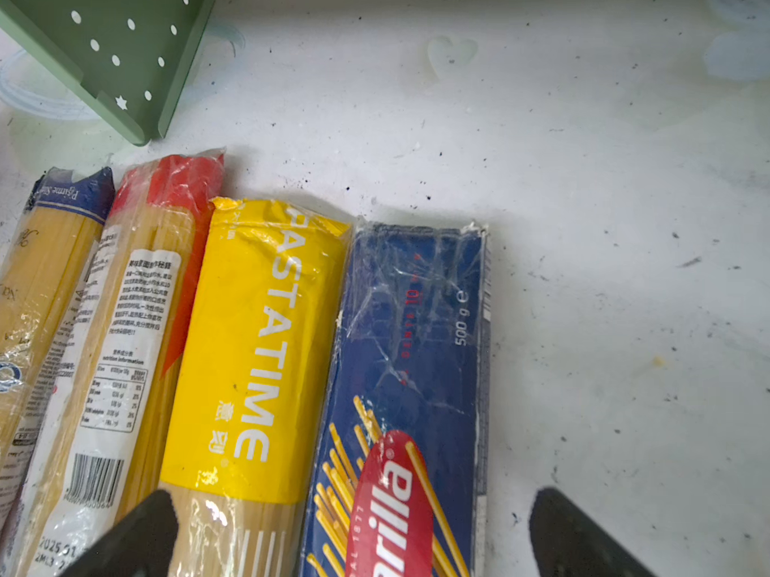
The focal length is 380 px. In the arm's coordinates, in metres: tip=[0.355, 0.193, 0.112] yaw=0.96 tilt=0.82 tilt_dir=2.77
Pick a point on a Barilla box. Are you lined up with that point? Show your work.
Barilla box: at (408, 346)
Going straight down, the gripper lands at: (388, 481)
Error right in the picture: about 0.009 m
Error up in the picture: about 0.049 m
Picture right, in the arm's axes = (cos(yaw), sin(yaw)) = (cos(0.96), sin(0.96)) = (0.574, 0.819)
Picture up, in the arm's axes = (-sin(yaw), cos(yaw)) = (-0.819, 0.574)
Move = error right * picture right + error up * picture up = 0.009 * (0.574, 0.819) + 0.049 * (-0.819, 0.574) = (-0.035, 0.035) m
Target = tip + move = (0.355, 0.193) + (-0.035, 0.035) = (0.320, 0.228) m
Length of the move = sqrt((-0.035)^2 + 0.035^2) = 0.049 m
Lined up (within 0.02 m)? 0.049 >= 0.02, so no
